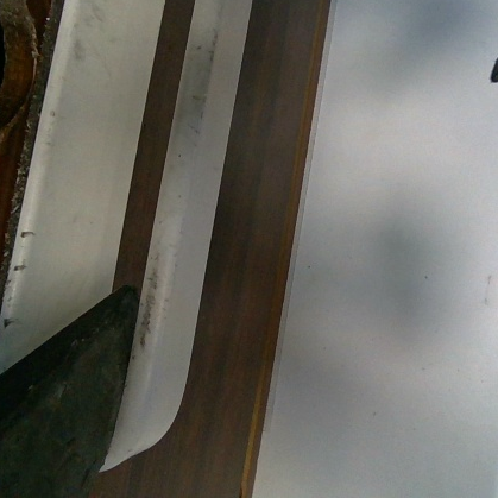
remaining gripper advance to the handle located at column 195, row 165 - 0.8 cm
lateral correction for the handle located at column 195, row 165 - left
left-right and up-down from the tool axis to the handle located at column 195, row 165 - left: 2.7 cm and up: 3.2 cm
